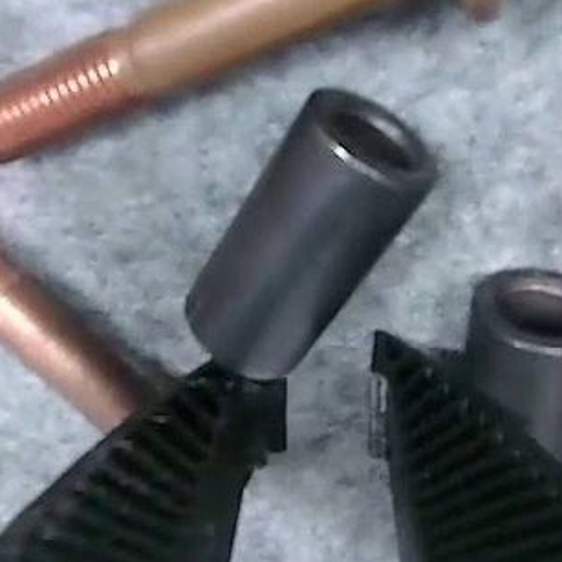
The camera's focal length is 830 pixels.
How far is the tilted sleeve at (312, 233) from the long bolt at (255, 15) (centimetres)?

2.4cm.

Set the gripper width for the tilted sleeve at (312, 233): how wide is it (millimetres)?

17mm.

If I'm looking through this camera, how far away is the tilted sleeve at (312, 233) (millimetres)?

93mm.

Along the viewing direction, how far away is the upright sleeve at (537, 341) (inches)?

3.8in.

